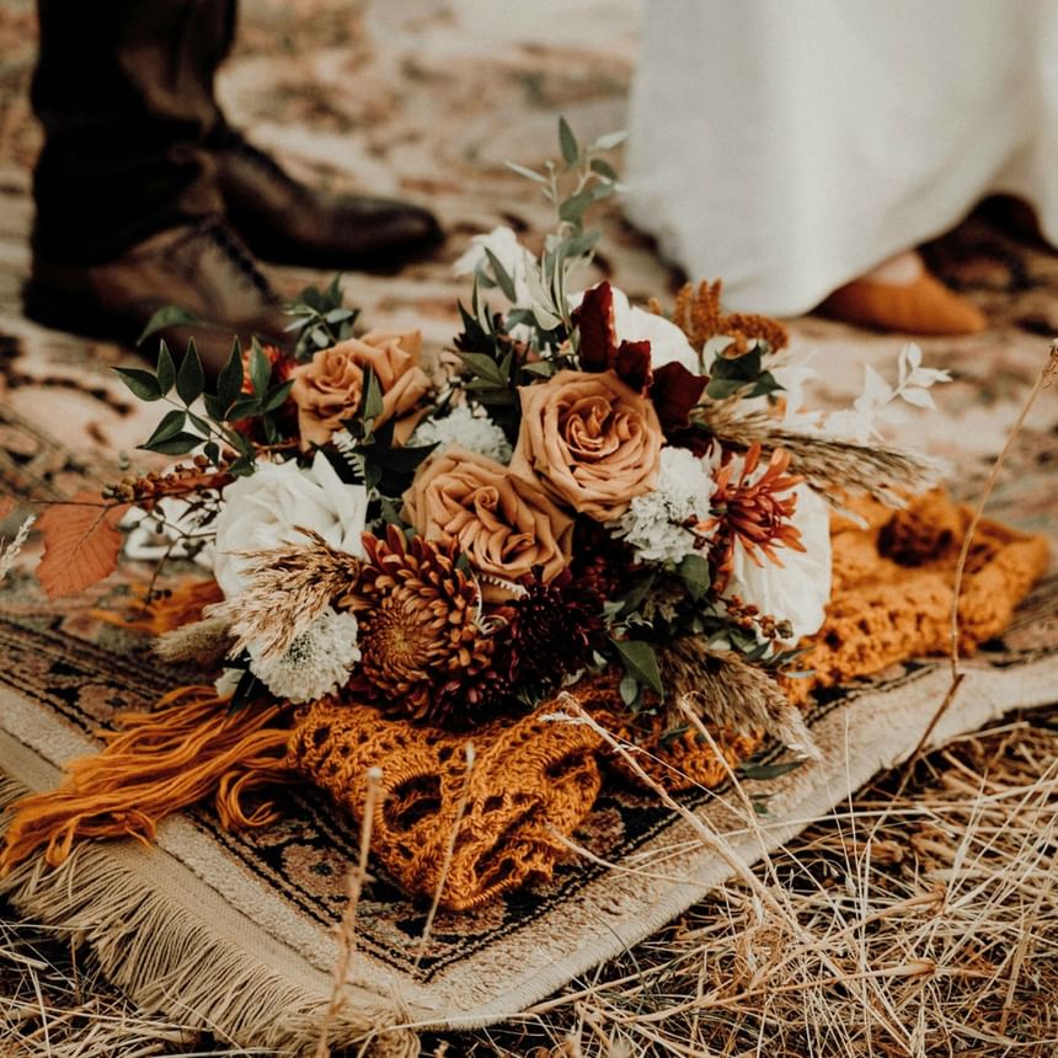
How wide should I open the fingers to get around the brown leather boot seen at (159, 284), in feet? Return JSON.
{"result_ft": 0.3}

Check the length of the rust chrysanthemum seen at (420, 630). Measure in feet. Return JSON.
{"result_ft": 0.4}

